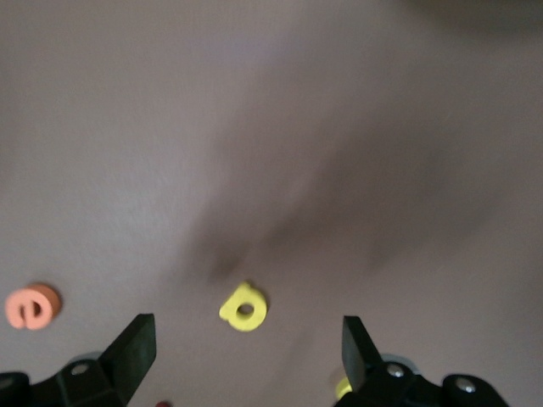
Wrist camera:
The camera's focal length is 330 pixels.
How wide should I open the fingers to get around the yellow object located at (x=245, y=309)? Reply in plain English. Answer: Best guess: 2.5 centimetres.
